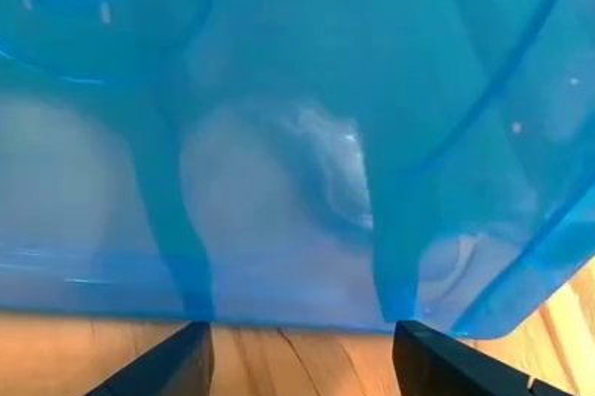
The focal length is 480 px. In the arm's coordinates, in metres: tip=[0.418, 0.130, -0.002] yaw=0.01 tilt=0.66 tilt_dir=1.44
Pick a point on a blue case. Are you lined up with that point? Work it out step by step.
Blue case: at (331, 157)
Spot straight below the gripper: (305, 340)
Error right in the picture ≈ -0.004 m
Error up in the picture ≈ 0.023 m
Picture right, in the arm's axes = (cos(yaw), sin(yaw)) = (cos(0.01), sin(0.01)) = (1.000, 0.010)
Picture up, in the arm's axes = (-sin(yaw), cos(yaw)) = (-0.010, 1.000)
Move = error right · picture right + error up · picture up = -0.004 · (1.000, 0.010) + 0.023 · (-0.010, 1.000) = (-0.004, 0.023) m
New position = tip + move = (0.418, 0.130) + (-0.004, 0.023) = (0.414, 0.153) m
Distance to move = √((-0.004)² + 0.023²) = 0.023 m
Lined up (within 0.02 m)? 0.023 ≥ 0.02, so no
